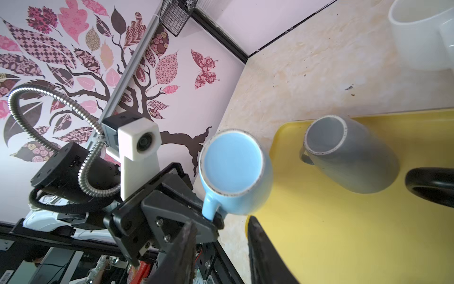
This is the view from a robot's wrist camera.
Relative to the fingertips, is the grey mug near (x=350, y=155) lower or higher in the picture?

In the picture, the grey mug near (x=350, y=155) appears higher than the fingertips.

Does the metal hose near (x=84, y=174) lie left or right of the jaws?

Left.

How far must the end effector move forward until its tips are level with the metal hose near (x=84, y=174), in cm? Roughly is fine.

Estimated 7 cm.

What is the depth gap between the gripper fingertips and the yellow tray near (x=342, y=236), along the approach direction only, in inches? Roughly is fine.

About 3 in, forward only.

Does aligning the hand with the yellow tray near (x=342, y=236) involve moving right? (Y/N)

Y

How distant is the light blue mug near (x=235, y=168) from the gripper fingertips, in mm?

That's about 50 mm.

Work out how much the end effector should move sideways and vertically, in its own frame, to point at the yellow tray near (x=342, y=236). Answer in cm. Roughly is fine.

Move the gripper 17 cm right and 13 cm down.

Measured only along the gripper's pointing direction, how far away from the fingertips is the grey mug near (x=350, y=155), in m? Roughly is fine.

Close to 0.08 m.

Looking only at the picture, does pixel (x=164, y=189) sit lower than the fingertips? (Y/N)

N.

